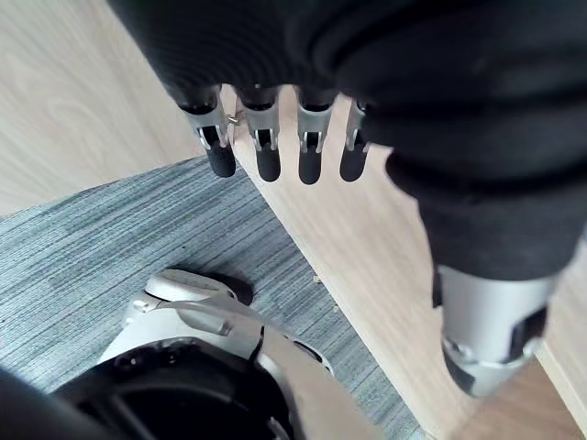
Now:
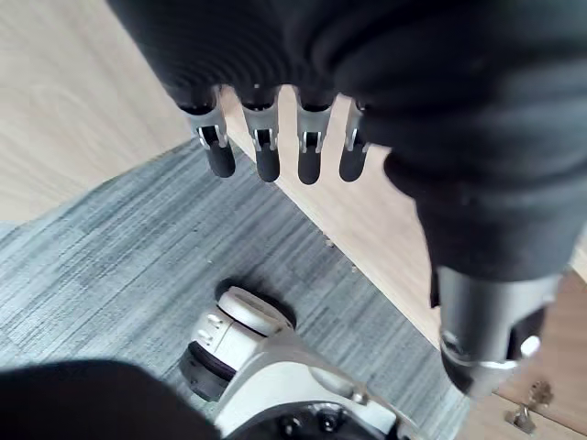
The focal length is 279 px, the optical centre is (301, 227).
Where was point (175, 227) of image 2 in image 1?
[164, 241]
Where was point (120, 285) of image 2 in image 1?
[94, 293]
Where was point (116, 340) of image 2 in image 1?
[80, 350]
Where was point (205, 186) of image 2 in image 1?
[203, 203]
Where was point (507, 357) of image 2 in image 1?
on the gripper
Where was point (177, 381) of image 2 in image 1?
hidden
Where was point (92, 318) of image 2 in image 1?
[58, 323]
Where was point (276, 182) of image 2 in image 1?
[274, 211]
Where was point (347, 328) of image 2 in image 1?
hidden
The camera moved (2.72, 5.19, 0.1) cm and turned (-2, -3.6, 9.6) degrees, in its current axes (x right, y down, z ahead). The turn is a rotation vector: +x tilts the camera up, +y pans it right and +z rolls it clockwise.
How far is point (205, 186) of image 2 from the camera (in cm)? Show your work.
Match in image 1: (203, 203)
Lens distortion: small
Without the rotation = (203, 203) rotated by (2, 3.6, -9.6) degrees = (219, 209)
Parallax in y = 209 - 186 = 23 px
Pixels from centre = 209 - 227 = -18 px
Depth = (focal length · move down - pixels from centre · move ahead) / parallax = (279 · 5.19 - (-18) · 0.1) / 23 = (1448.01 - (-1.8)) / 23 = 1449.81 / 23 = 63.0 cm
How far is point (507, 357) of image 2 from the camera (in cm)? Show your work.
Match in image 1: it moves with the camera, so can't triangulate
Depth by eye ≈ 6.4 cm
